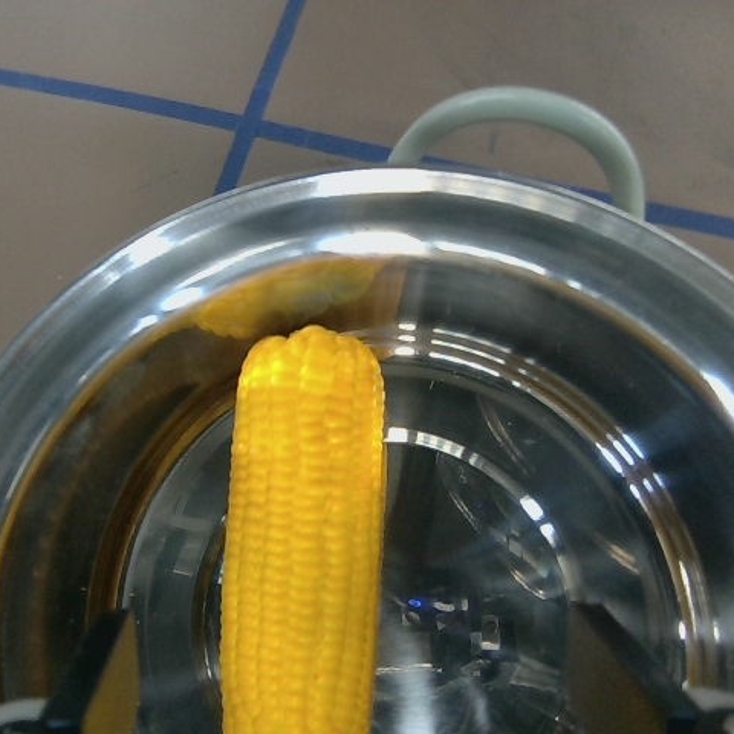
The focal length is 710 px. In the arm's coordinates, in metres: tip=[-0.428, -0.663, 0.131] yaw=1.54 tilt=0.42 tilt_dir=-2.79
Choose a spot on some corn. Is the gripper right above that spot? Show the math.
Corn: pixel (302, 584)
Where the gripper would land: (358, 614)
Offset right in the image ≈ -0.015 m
Offset up in the image ≈ 0.009 m
Image right, in the arm's axes = (cos(yaw), sin(yaw)) = (cos(1.54), sin(1.54)) = (0.031, 1.000)
Image up, in the arm's axes = (-sin(yaw), cos(yaw)) = (-1.000, 0.031)
Move = offset right × image right + offset up × image up = -0.015 × (0.031, 1.000) + 0.009 × (-1.000, 0.031) = (-0.009, -0.015) m
Goal = tip + move = (-0.428, -0.663) + (-0.009, -0.015) = (-0.437, -0.678) m
Length of the move = √((-0.009)² + (-0.015)²) = 0.017 m
Lined up (within 0.02 m)? 0.017 < 0.02, so yes
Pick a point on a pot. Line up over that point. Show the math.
Pot: pixel (580, 370)
Where the gripper would land: (358, 614)
Offset right in the image ≈ 0.067 m
Offset up in the image ≈ 0.067 m
Image right, in the arm's axes = (cos(yaw), sin(yaw)) = (cos(1.54), sin(1.54)) = (0.031, 1.000)
Image up, in the arm's axes = (-sin(yaw), cos(yaw)) = (-1.000, 0.031)
Move = offset right × image right + offset up × image up = 0.067 × (0.031, 1.000) + 0.067 × (-1.000, 0.031) = (-0.065, 0.069) m
Goal = tip + move = (-0.428, -0.663) + (-0.065, 0.069) = (-0.493, -0.594) m
Length of the move = √((-0.065)² + 0.069²) = 0.095 m
Lined up before the move (within 0.02 m)? 0.095 ≥ 0.02, so no
